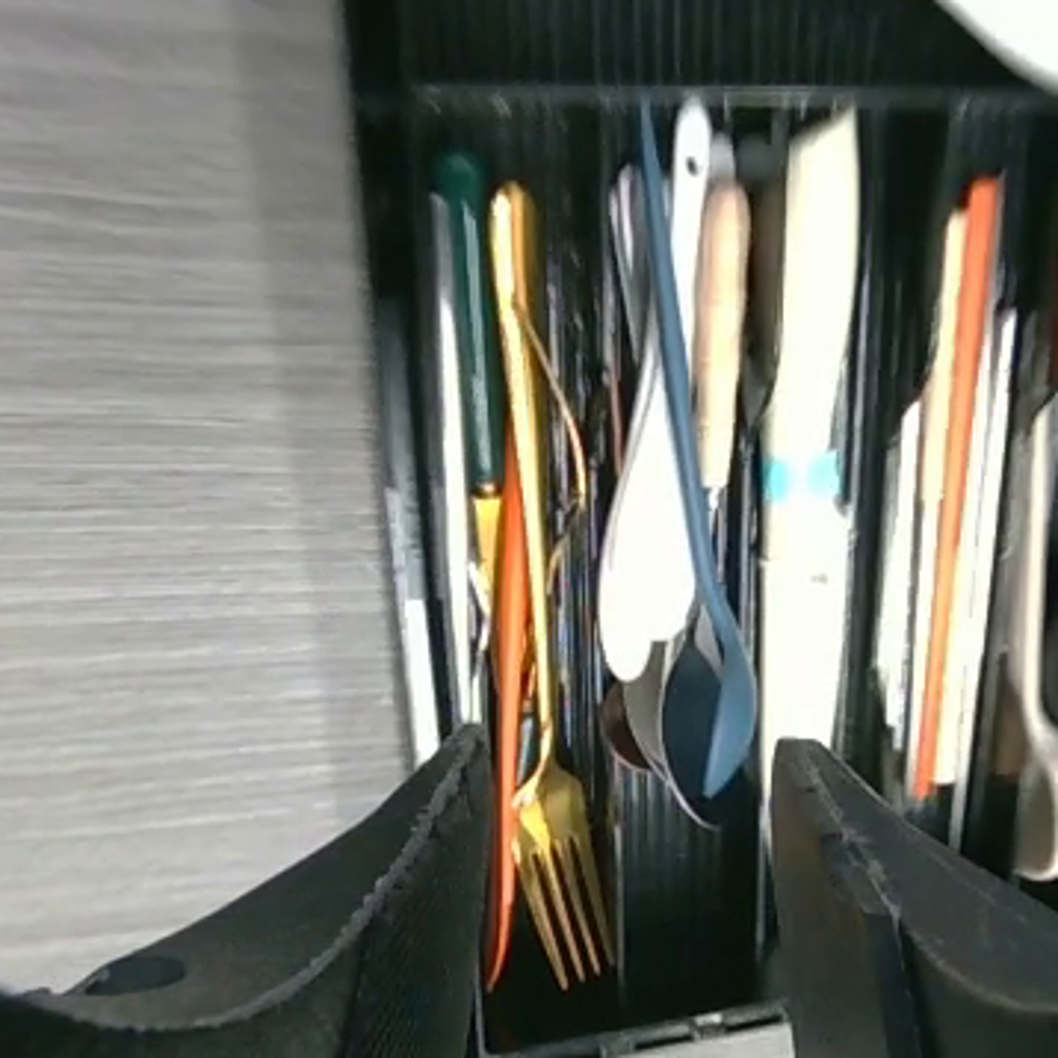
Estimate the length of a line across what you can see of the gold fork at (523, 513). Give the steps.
Actual size ≈ 21.0 cm
Opposite edges: (491, 204), (572, 983)
Size in the image = sqrt((572 - 491)^2 + (983 - 204)^2) = 783 px
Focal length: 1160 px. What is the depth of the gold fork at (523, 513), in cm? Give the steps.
Distance = focal length * actual size / size in the image = 1160 * 21.0 / 783 = 31.1 cm
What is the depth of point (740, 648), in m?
0.31
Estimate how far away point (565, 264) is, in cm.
28.6
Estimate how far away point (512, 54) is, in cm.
26.9
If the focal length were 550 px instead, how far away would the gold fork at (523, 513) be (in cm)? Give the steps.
Distance = focal length * actual size / size in the image = 550 * 21.0 / 783 = 14.8 cm
